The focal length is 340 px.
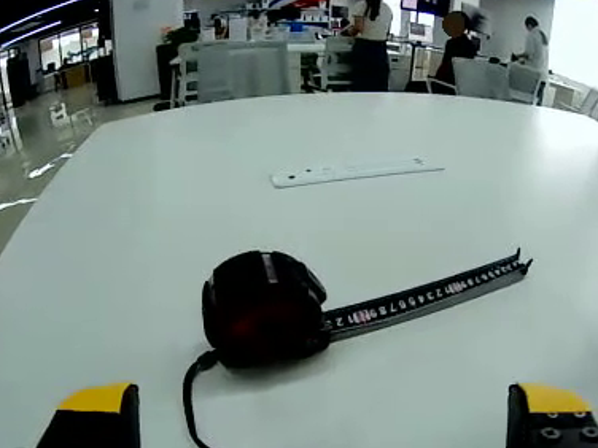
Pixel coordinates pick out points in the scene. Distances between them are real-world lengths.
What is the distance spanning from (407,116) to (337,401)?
31.21 inches

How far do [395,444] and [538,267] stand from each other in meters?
0.28

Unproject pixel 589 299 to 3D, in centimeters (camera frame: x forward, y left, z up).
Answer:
(26.9, -32.8, -8.4)

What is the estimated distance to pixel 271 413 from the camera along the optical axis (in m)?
0.21

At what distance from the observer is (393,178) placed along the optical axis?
51.1 cm

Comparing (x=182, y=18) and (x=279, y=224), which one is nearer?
(x=279, y=224)

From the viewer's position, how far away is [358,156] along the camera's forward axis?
1.917ft

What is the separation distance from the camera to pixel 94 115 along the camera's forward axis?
422.0cm

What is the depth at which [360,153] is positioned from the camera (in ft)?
1.95

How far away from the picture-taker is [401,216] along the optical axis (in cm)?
41.5

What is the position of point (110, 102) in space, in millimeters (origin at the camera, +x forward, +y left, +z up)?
(4809, 3256, 2071)

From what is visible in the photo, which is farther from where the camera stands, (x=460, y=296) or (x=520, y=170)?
(x=520, y=170)

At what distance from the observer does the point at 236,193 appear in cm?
47.4

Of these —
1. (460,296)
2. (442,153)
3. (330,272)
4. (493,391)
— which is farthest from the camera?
(442,153)

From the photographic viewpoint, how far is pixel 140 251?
1.196 ft

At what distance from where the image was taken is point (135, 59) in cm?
441.8

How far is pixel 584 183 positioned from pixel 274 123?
0.73 metres

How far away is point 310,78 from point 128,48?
127.56 inches

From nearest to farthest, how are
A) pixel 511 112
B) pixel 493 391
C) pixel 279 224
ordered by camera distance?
pixel 493 391, pixel 279 224, pixel 511 112

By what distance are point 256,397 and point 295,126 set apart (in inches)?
24.36

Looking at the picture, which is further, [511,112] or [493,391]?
[511,112]

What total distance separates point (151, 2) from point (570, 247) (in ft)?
19.01

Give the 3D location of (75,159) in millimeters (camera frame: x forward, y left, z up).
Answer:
(648, 526, 153)
